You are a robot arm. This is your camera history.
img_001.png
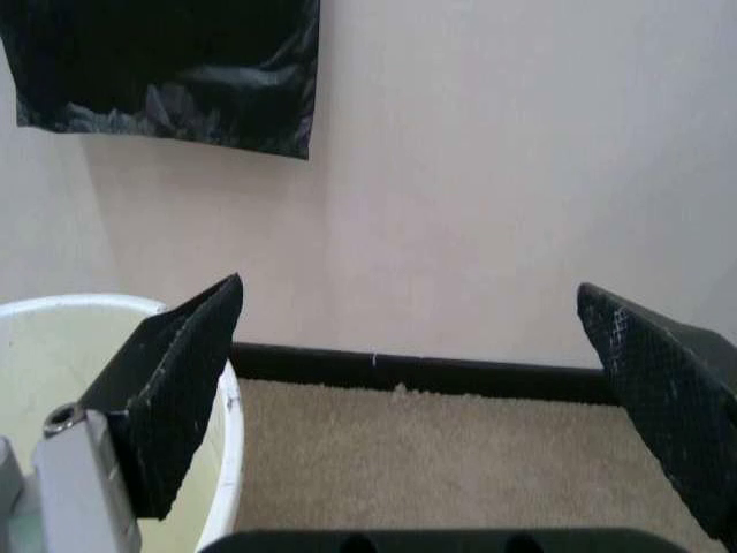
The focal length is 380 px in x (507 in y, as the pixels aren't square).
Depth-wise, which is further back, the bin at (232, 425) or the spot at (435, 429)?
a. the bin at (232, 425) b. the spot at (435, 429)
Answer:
b
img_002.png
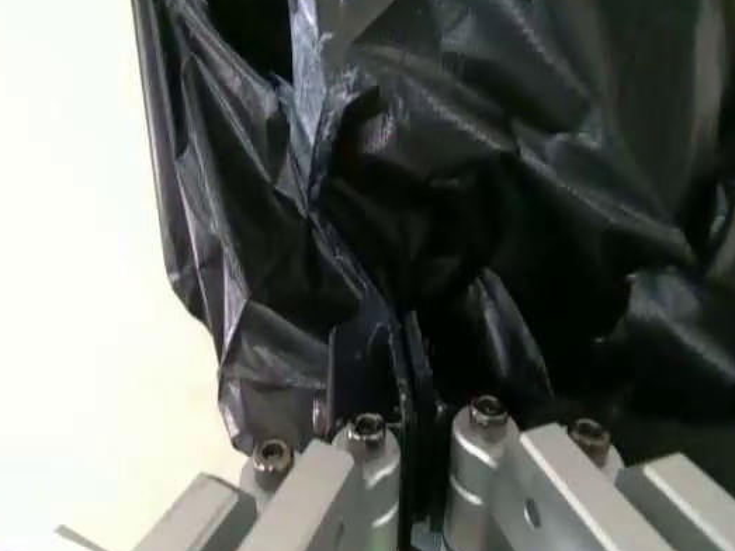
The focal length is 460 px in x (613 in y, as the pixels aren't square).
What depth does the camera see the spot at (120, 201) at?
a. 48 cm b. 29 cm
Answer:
b
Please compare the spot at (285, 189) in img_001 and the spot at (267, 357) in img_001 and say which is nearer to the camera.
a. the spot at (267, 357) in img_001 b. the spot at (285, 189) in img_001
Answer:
b
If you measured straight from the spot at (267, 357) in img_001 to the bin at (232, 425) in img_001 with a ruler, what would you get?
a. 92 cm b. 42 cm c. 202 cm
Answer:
b
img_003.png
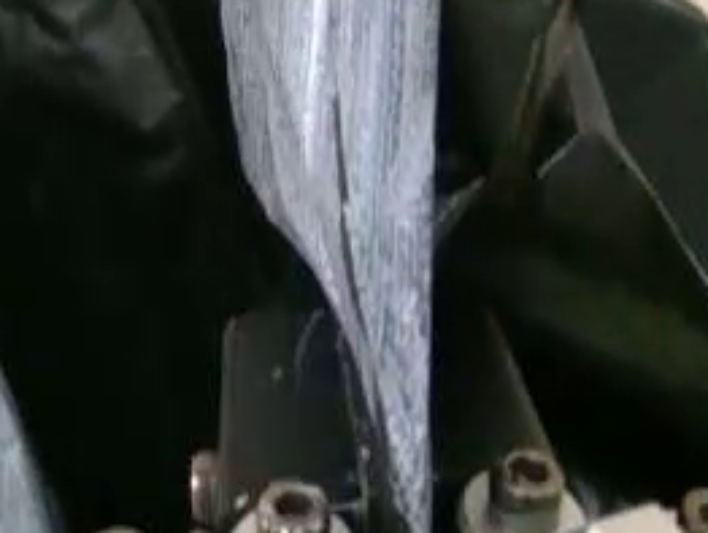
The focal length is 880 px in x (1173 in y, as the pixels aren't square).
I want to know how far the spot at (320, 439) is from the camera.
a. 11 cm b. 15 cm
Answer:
a
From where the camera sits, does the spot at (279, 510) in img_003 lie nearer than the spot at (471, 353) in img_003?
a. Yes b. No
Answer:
a
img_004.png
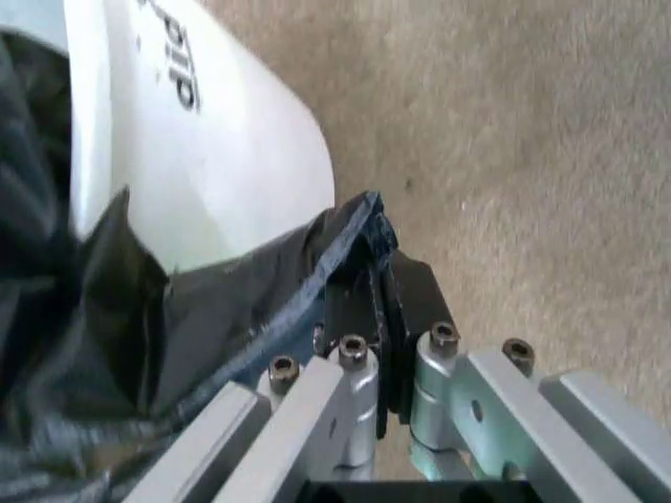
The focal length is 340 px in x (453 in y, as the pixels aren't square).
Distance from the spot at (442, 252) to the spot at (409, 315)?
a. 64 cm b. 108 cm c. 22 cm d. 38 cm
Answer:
c
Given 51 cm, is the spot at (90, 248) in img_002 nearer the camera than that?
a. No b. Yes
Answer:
b
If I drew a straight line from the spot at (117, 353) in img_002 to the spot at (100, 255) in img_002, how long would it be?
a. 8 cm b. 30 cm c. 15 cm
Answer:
a
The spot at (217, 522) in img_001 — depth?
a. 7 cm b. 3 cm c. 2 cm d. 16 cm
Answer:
d
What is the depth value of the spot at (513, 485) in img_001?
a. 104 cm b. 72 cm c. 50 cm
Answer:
c
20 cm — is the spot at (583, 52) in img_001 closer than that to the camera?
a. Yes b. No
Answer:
b
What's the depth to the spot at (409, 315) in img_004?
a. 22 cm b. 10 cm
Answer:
b
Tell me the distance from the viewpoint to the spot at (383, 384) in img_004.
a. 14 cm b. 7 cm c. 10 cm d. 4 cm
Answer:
c
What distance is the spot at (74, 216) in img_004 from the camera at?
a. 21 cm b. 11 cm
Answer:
b
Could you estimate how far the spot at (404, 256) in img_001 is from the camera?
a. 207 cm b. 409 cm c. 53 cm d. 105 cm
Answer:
c
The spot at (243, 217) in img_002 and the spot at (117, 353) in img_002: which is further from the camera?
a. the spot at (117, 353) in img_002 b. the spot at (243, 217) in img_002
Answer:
a
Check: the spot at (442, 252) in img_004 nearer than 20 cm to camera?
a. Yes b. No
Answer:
b
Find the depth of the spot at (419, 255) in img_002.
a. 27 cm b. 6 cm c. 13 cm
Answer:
c
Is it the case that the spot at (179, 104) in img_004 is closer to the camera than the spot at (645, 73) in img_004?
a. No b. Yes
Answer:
b
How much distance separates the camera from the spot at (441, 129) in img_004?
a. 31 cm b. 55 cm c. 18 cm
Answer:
a
